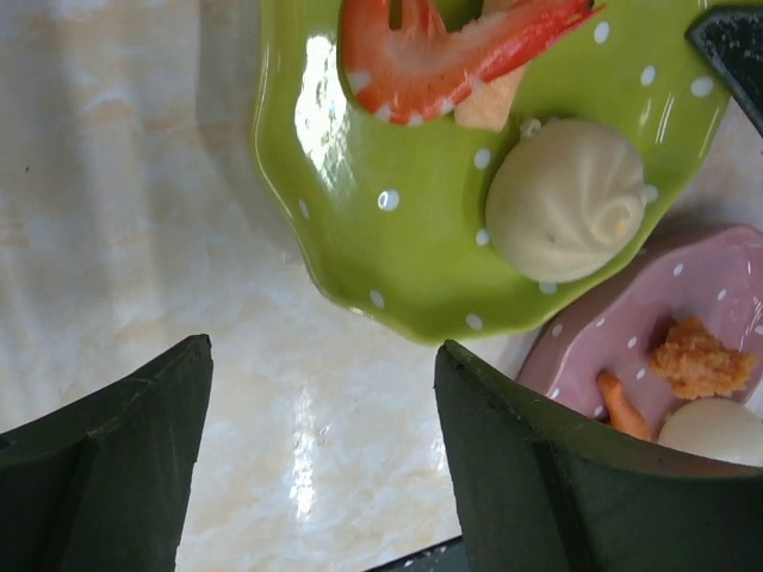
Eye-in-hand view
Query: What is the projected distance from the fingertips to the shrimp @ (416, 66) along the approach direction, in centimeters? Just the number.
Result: 6.2
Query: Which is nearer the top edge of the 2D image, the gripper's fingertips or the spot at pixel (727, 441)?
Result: the gripper's fingertips
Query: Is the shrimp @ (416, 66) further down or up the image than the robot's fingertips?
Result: up
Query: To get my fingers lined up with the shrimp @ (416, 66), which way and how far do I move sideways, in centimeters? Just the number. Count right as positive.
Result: 2.8
